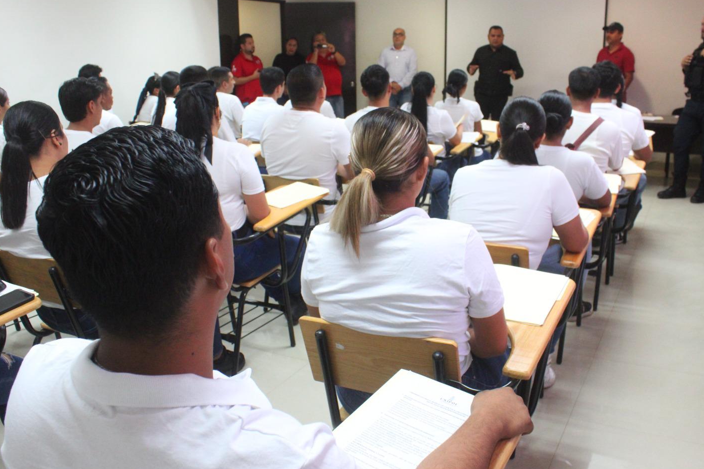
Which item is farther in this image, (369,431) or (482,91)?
(482,91)

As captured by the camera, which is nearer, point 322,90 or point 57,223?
point 57,223

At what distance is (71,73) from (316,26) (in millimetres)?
4253

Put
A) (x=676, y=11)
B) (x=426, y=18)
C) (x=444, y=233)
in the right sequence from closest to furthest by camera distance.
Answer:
(x=444, y=233), (x=676, y=11), (x=426, y=18)

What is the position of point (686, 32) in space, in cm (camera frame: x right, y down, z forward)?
(411, -247, 716)

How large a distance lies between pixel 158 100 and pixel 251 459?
15.1ft

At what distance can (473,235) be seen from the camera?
144 cm

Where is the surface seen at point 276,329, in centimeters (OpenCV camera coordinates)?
(-40, 51, 319)

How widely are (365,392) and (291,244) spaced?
1.58m

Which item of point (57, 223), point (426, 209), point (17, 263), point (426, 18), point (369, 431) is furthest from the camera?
point (426, 18)

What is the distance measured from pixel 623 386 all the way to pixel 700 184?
3636 mm

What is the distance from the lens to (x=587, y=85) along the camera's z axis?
11.5 feet

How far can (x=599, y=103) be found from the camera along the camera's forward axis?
3963 millimetres

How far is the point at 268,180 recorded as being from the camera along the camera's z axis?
346 centimetres

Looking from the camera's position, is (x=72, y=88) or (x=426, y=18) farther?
(x=426, y=18)

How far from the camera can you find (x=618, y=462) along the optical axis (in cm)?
206

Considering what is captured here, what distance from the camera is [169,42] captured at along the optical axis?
24.4 ft

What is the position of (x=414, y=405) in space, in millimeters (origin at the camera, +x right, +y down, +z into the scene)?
(121, 328, 1138)

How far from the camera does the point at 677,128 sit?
543 cm

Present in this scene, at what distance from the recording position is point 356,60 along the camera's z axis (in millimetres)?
9609

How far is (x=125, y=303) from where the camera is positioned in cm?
64

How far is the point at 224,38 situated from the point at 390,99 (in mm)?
2525

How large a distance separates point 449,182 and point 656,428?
9.15ft
